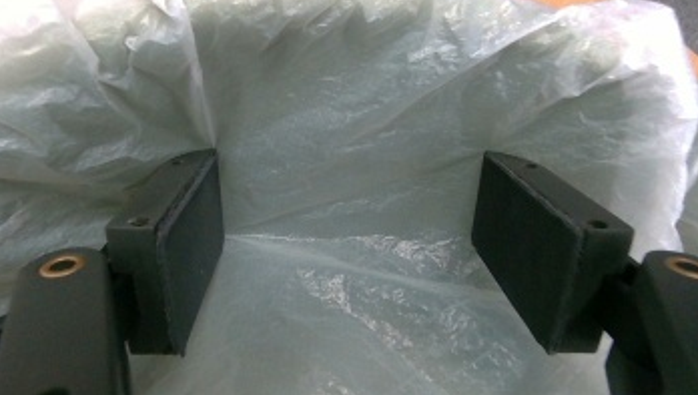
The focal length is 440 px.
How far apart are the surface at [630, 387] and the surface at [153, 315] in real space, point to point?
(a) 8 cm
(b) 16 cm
(a) 8 cm
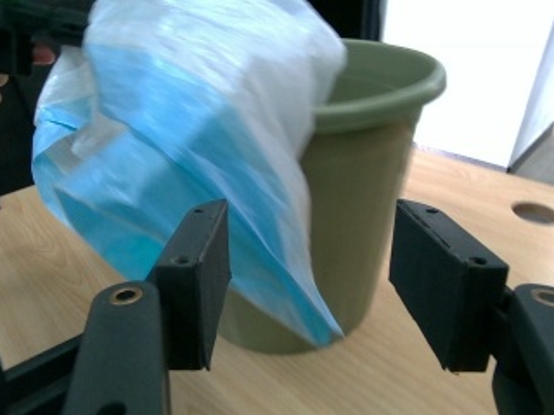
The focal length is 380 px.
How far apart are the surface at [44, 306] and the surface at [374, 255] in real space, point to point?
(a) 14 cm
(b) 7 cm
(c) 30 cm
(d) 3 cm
(c) 30 cm
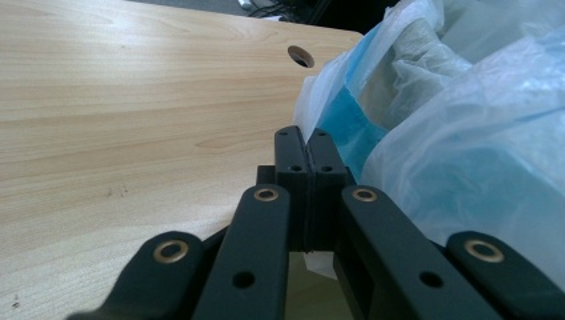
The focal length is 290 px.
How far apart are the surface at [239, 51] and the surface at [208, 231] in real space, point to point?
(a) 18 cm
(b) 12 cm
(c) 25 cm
(c) 25 cm
